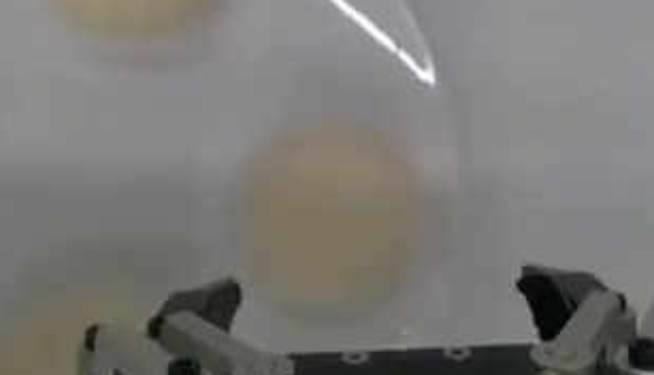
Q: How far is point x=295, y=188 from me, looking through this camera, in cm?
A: 33.5 cm
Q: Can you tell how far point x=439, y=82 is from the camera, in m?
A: 0.371 m
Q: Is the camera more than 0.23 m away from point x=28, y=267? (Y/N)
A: Y
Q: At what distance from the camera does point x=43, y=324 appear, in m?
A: 0.292 m
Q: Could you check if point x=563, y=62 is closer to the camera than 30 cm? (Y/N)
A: N
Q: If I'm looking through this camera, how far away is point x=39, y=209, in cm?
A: 29.4 cm
